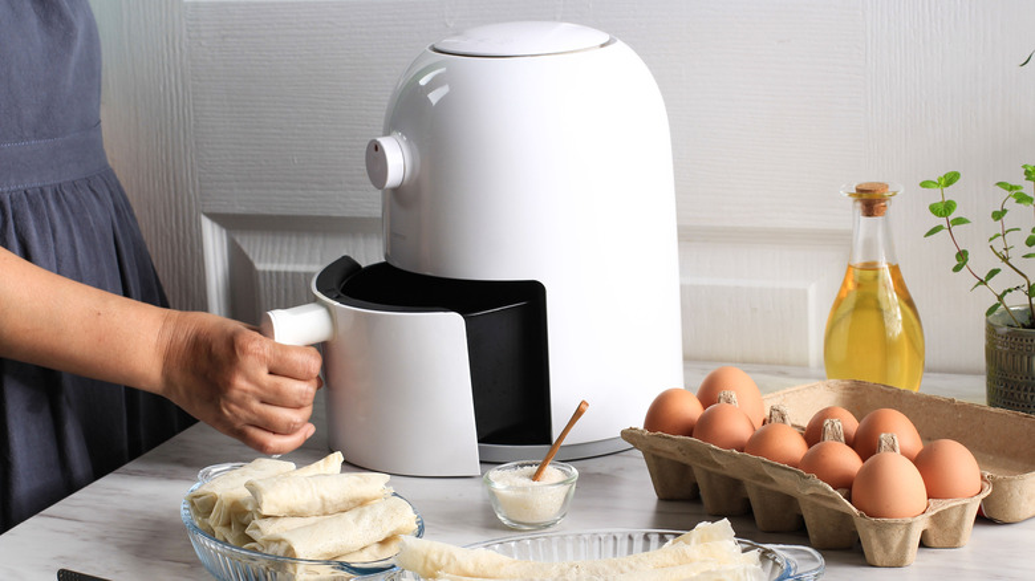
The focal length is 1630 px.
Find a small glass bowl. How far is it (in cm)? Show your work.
Pixel: (530, 494)
Edge pixels: (486, 491), (573, 495)
Apparent span = sqrt((573 - 486)^2 + (495 - 491)^2) = 87 px
Physical span: about 5.6 cm
Distance from the camera = focal length * physical span / apparent span = 1630 * 5.6 / 87 = 104.9 cm
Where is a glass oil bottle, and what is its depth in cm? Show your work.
Pixel: (873, 301)
Edge pixels: (868, 182), (876, 381)
Apparent span = sqrt((876 - 868)^2 + (381 - 182)^2) = 199 px
Physical span: about 14.6 cm
Distance from the camera = focal length * physical span / apparent span = 1630 * 14.6 / 199 = 119.6 cm
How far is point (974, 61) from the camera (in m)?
1.28
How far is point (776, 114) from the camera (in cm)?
134.2
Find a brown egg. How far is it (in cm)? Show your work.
Pixel: (889, 486)
Edge pixels: (861, 466), (925, 510)
Apparent span = sqrt((925 - 861)^2 + (510 - 466)^2) = 78 px
Physical span: about 4.5 cm
Distance from the camera = focal length * physical span / apparent span = 1630 * 4.5 / 78 = 94.0 cm
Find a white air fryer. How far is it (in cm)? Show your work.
Pixel: (507, 258)
Edge pixels: (427, 472), (591, 31)
Apparent span = sqrt((591 - 427)^2 + (472 - 31)^2) = 471 px
Physical span: about 32.7 cm
Distance from the camera = focal length * physical span / apparent span = 1630 * 32.7 / 471 = 113.2 cm
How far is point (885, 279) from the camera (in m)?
1.20
